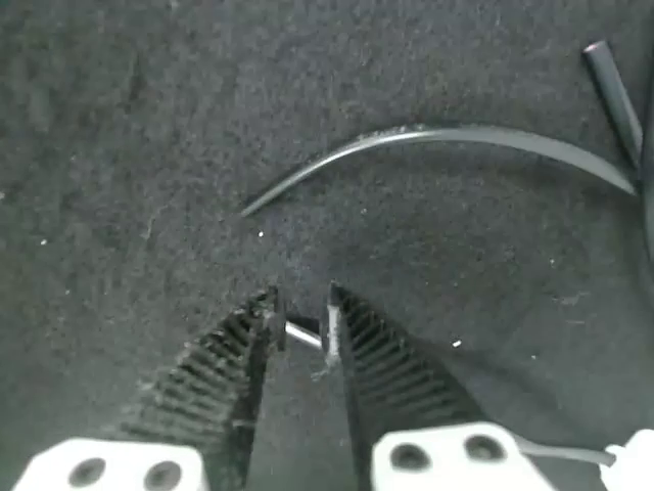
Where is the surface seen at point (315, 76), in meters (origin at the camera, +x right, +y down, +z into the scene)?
(-0.002, -0.042, 0.119)

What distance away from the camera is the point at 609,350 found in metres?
0.15

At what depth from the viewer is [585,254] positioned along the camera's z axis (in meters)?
0.14

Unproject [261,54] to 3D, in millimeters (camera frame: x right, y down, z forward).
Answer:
(-15, -46, 117)

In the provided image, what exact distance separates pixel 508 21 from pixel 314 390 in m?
0.12

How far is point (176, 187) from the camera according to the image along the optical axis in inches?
5.12

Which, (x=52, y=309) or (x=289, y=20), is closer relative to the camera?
(x=289, y=20)

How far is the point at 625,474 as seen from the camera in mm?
171

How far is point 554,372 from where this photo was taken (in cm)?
15.5

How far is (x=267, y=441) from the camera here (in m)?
0.16

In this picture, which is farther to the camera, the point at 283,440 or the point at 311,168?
the point at 283,440

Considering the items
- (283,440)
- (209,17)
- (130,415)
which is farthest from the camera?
(283,440)

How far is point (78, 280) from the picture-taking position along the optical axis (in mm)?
141

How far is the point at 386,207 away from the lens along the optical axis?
0.433 feet

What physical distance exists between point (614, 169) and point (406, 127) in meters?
0.06

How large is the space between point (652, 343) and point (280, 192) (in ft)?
0.42
